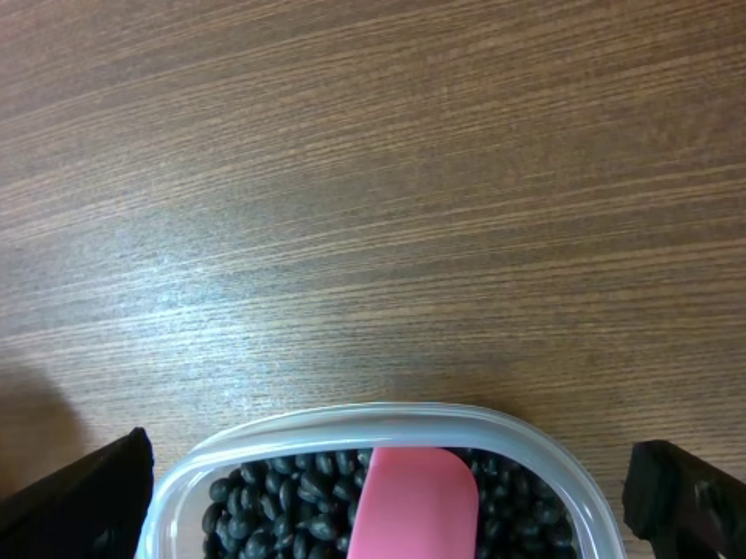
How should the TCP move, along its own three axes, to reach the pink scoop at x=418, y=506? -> right by 0.6 cm, down by 5.1 cm, forward by 3.5 cm
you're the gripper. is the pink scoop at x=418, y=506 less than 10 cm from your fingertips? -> yes
